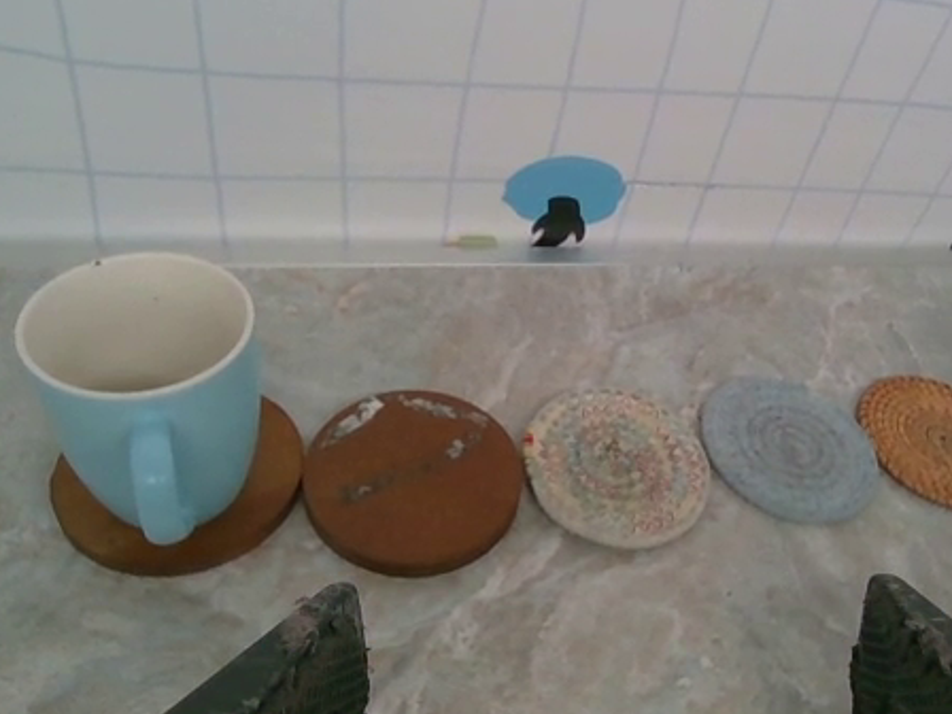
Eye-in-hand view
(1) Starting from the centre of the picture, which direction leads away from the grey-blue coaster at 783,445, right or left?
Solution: left
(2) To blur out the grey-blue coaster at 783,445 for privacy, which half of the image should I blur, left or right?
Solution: right
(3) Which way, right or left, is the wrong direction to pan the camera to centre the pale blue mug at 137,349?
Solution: right
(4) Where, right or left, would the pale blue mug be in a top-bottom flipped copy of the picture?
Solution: left
